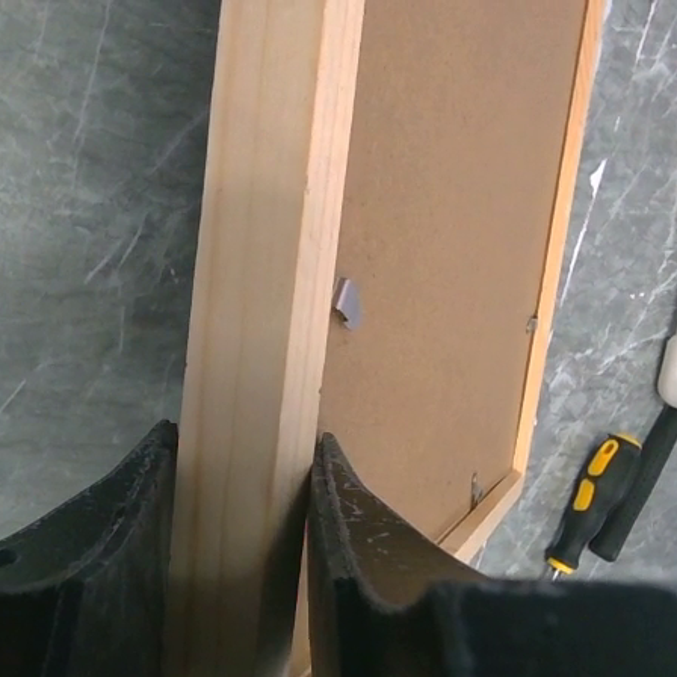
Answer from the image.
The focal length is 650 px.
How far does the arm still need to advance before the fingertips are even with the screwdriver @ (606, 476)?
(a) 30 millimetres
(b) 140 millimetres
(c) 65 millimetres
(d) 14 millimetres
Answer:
(b) 140 millimetres
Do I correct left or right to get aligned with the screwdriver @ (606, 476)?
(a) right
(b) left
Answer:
(a) right
